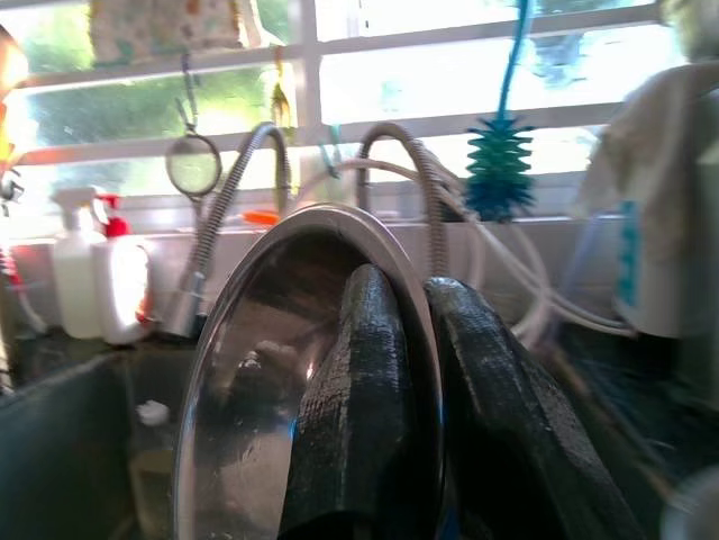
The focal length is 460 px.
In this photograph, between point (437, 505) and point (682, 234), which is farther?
point (682, 234)

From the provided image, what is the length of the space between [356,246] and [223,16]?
592mm

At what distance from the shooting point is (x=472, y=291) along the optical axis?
0.088m

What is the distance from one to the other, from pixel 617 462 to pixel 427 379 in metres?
0.320

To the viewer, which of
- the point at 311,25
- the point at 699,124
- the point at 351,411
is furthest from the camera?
the point at 311,25

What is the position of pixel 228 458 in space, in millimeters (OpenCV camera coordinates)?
(-50, 74, 172)

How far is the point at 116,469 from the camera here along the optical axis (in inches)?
22.40

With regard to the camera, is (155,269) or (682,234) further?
(155,269)

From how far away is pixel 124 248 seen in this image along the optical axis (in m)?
0.592

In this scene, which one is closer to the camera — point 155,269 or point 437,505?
point 437,505

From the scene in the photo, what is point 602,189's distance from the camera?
498 mm

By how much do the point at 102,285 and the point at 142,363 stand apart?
0.115 meters

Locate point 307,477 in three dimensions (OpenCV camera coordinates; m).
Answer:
(-0.006, 0.026, 0.056)

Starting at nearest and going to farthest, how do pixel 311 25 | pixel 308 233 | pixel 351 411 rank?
1. pixel 351 411
2. pixel 308 233
3. pixel 311 25

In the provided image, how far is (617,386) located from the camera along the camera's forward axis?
0.393 metres

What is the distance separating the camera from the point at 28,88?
685mm

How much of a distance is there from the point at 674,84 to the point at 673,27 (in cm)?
12.1

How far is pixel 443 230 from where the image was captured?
1.241ft

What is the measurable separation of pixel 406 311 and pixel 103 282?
606 mm

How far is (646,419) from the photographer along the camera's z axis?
0.339 metres

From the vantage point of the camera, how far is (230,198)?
1.288 feet

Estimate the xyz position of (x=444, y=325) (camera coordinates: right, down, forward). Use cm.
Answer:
(1.4, 1.0, 7.6)

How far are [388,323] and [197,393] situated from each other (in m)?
0.131
